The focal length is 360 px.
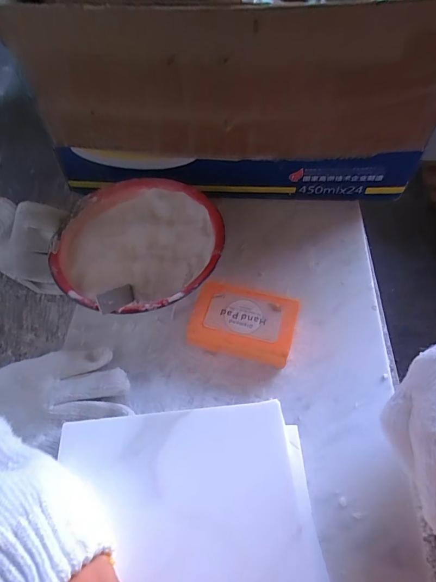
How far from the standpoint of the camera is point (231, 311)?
0.328 meters

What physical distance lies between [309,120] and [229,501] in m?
0.318

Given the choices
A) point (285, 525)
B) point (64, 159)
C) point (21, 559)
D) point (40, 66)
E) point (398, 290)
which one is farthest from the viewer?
point (398, 290)

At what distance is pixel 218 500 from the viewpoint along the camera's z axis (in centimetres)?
22.1

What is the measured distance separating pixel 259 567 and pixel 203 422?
0.282 ft

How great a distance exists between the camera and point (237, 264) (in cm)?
39.7

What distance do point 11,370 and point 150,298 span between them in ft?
0.460

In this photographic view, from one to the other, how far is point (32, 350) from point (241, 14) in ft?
1.157

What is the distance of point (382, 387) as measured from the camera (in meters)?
0.316

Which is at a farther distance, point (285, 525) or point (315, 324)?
point (315, 324)

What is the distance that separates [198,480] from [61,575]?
86 millimetres

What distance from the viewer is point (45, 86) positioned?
13.38 inches

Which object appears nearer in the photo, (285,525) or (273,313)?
(285,525)

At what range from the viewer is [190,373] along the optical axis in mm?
329

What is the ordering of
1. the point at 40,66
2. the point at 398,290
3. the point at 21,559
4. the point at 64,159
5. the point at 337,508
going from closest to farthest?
the point at 21,559, the point at 337,508, the point at 40,66, the point at 64,159, the point at 398,290

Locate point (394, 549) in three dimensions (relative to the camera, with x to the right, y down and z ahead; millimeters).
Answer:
(123, 179, 251)

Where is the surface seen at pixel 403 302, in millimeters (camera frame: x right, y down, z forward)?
(617, 37, 1202)

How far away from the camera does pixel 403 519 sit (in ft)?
0.848

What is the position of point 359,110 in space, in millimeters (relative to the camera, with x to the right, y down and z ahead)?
(128, -163, 327)

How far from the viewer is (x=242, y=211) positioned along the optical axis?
43.7 centimetres

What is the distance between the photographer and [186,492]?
0.738ft

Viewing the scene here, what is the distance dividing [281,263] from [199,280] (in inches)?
4.43

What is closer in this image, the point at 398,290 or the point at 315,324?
the point at 315,324
